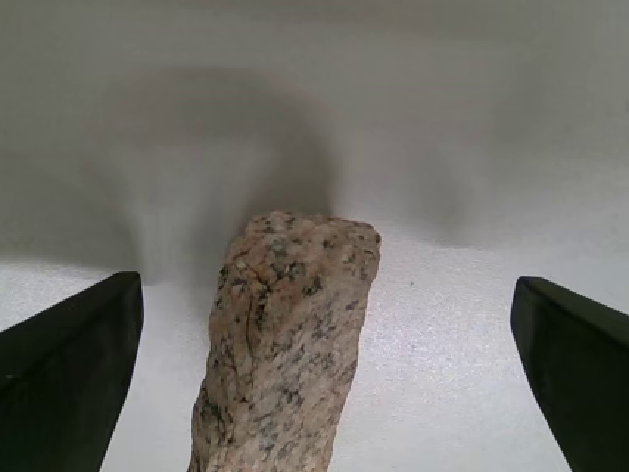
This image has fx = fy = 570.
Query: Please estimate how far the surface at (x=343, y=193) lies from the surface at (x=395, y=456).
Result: about 70 mm
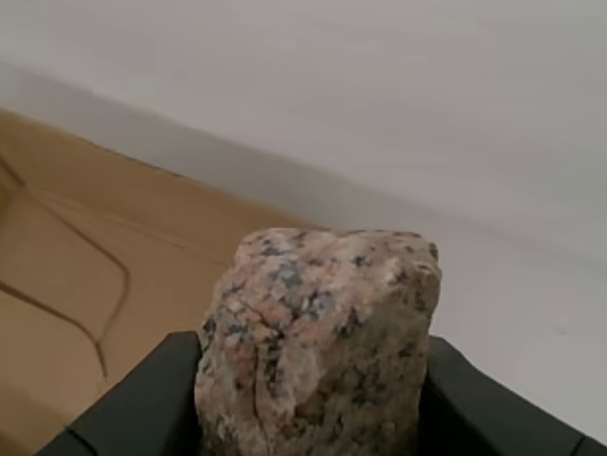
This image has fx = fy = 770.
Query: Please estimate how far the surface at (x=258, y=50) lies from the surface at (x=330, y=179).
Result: about 106 mm
